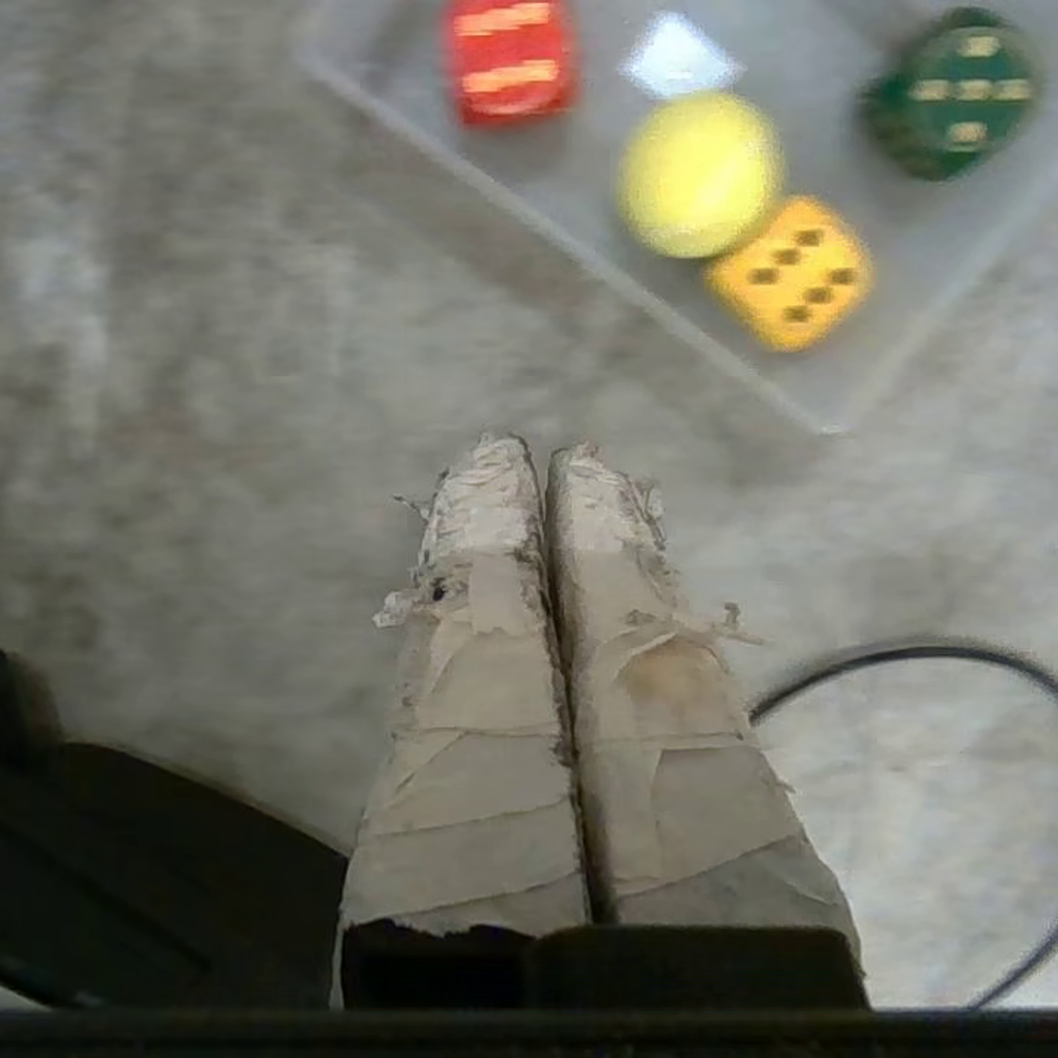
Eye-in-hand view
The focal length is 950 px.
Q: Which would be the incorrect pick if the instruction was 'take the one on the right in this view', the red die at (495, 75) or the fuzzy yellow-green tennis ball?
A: The red die.
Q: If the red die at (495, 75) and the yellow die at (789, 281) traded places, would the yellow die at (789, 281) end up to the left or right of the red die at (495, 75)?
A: Left.
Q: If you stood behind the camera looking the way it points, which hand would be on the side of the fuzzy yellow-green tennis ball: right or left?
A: Right.
